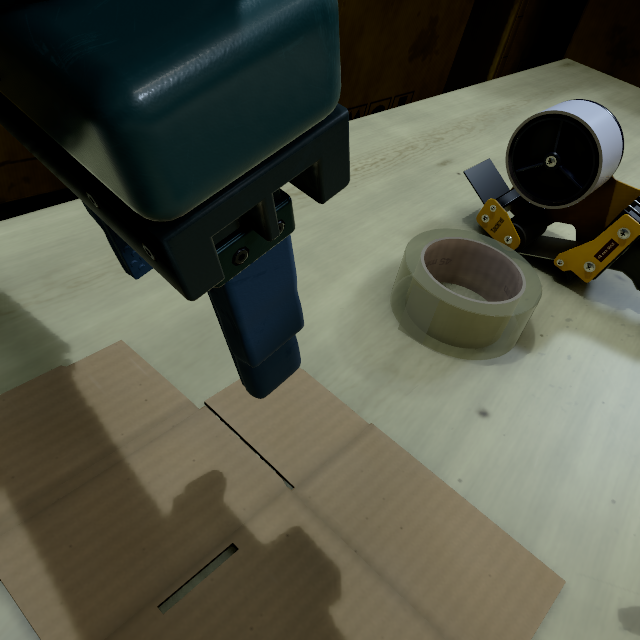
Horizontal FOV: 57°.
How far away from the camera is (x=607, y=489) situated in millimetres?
369

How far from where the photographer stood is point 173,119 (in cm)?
8.7

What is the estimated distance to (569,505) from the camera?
355 mm

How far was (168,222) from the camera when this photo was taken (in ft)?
0.34

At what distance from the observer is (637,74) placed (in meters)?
1.80

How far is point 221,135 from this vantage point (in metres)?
0.10

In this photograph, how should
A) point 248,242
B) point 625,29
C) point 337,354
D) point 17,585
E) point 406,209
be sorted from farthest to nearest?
point 625,29
point 406,209
point 337,354
point 17,585
point 248,242

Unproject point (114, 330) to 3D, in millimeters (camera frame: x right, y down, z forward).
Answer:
(-139, 7, 398)

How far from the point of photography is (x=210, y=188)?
0.10 m

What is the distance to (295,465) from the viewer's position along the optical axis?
340 millimetres

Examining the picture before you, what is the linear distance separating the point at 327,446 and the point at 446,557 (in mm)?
90

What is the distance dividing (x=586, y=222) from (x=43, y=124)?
0.53m

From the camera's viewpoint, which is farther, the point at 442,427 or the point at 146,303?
the point at 146,303

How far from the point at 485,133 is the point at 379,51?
879mm

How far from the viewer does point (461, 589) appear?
302mm

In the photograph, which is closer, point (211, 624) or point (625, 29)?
point (211, 624)

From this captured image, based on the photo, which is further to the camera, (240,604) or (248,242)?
(240,604)

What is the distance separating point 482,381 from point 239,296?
31.3 cm

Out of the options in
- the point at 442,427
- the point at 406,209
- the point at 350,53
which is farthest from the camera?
the point at 350,53

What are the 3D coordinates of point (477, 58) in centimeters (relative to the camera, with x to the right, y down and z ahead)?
(55.0, -91.3, 205.5)

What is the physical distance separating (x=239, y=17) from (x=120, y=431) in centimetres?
29.0

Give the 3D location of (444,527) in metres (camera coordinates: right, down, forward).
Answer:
(0.069, 0.115, 0.327)
